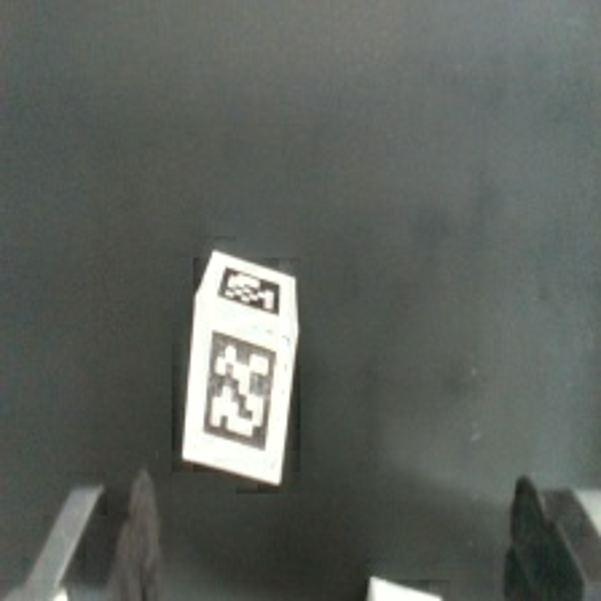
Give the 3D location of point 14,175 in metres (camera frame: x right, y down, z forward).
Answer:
(-0.100, -0.023, 0.146)

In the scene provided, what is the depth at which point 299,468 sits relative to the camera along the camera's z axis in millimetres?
169

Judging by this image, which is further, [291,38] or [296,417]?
[296,417]

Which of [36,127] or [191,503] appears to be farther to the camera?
[191,503]

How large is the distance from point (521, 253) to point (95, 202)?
15.4 centimetres

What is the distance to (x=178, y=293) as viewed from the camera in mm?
156

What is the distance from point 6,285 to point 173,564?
0.086 meters

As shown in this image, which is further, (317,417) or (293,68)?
(317,417)

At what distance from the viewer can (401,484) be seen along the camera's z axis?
0.172 m

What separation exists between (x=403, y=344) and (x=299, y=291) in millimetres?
42

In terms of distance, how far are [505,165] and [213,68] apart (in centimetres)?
10.4

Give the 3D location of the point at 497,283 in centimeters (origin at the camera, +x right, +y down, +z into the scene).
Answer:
(7.2, -0.3, 15.9)

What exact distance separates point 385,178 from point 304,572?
0.097 meters

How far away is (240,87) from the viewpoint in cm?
14.5

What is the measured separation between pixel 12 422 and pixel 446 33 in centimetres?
17.8

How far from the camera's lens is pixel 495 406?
0.549ft

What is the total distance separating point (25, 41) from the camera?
0.457 ft

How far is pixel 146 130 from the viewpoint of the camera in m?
0.146

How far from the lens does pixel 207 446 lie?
0.434ft

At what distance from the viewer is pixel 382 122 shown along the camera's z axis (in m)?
0.148

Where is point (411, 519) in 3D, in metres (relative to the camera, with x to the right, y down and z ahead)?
(0.044, 0.052, 0.174)
